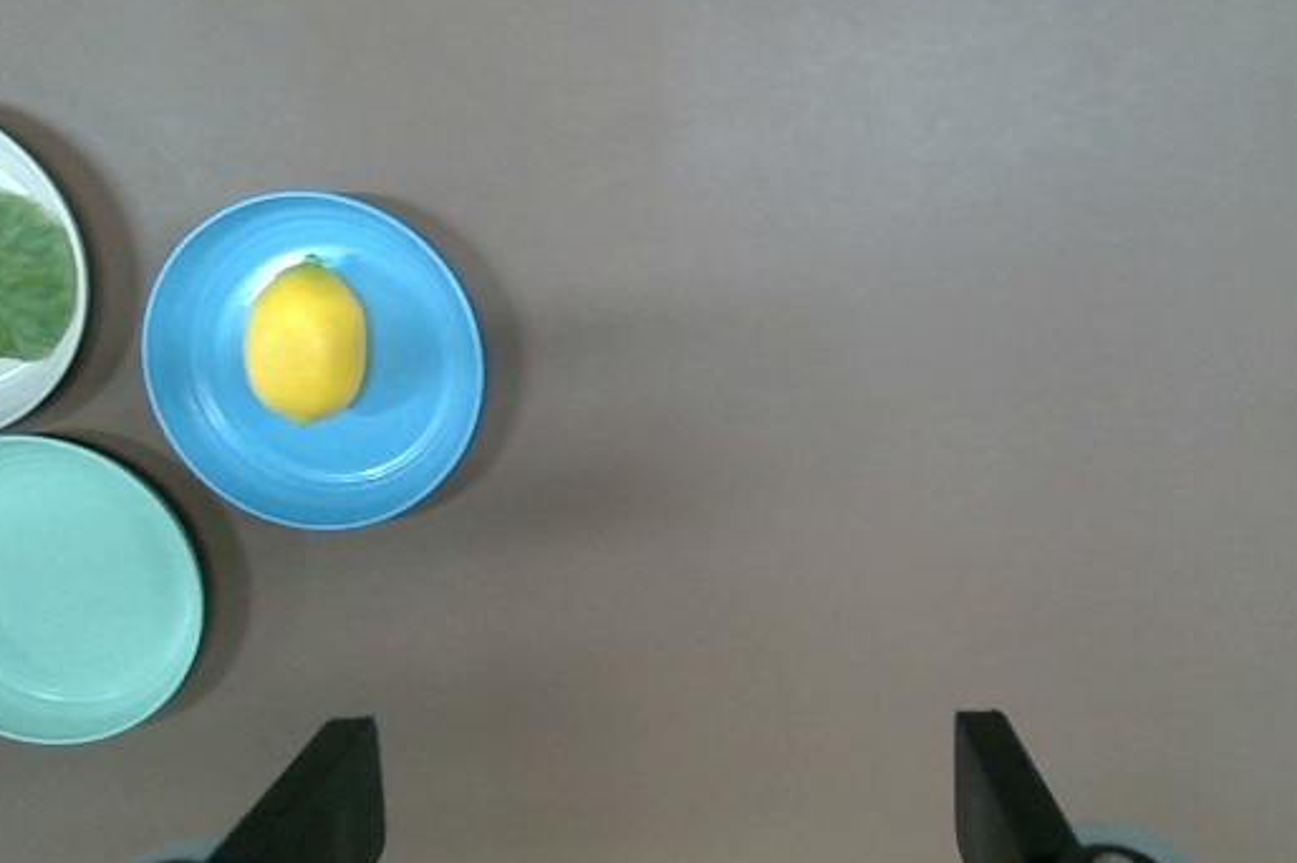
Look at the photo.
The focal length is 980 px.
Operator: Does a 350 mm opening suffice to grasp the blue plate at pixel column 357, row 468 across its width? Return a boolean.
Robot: True
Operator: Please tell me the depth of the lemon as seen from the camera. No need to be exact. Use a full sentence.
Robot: In camera coordinates, the lemon has a depth of 519 mm.
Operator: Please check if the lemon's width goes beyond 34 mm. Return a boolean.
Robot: True
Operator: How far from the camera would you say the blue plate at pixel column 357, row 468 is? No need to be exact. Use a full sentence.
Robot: The depth of the blue plate at pixel column 357, row 468 is 587 mm.
